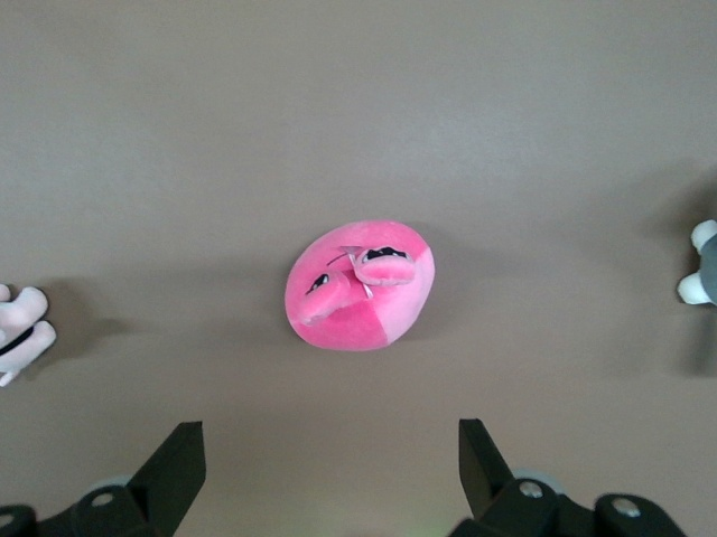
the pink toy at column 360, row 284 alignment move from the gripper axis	1.2 centimetres to the right, then 1.3 centimetres up
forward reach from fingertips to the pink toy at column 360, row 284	28.0 centimetres
